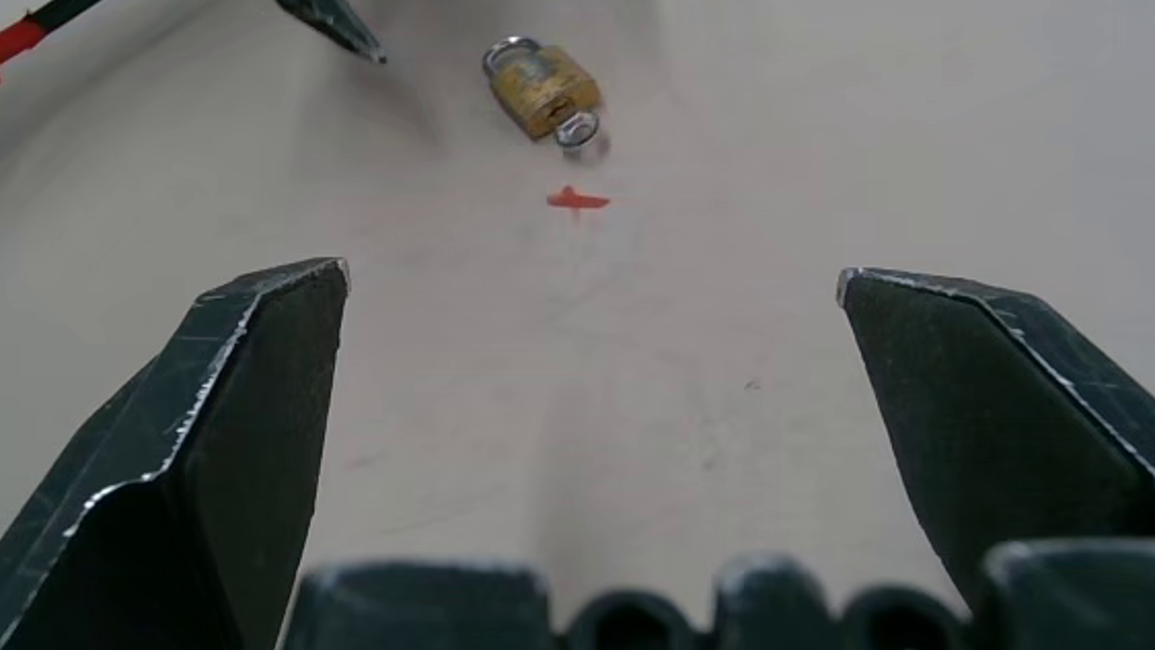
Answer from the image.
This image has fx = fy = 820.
### How far off is the brass padlock at (543, 89) from whoever took this picture? Tell me briefly.
Roughly 22.4 centimeters from the viewpoint.

### open gripper how much for the brass padlock at (543, 89)? Tell me briefly.
Best guess: 2.3 centimeters.

